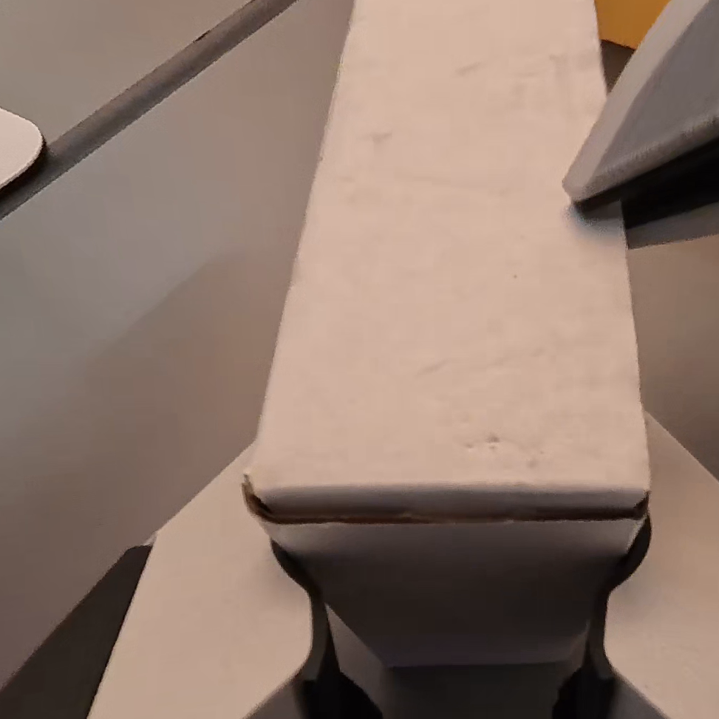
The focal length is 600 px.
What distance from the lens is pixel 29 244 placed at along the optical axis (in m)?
0.297

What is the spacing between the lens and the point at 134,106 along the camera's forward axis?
1.148ft

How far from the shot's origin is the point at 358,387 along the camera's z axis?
0.265ft

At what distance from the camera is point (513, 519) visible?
0.231 feet

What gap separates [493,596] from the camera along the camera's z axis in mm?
96

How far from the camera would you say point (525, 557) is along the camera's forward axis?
8.0 cm

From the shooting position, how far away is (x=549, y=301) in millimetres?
82

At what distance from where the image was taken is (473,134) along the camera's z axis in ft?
0.348

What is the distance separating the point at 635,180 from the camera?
0.084m
